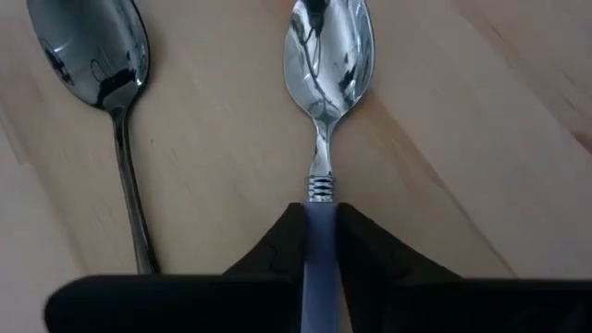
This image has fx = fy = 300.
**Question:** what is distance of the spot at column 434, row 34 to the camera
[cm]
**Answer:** 10.0

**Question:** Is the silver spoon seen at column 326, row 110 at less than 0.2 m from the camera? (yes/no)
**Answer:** Yes

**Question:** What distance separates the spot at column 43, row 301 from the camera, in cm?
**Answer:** 10.7

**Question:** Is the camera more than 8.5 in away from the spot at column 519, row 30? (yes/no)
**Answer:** No

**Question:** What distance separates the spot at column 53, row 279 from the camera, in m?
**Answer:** 0.108

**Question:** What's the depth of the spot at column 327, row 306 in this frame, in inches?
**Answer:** 3.8

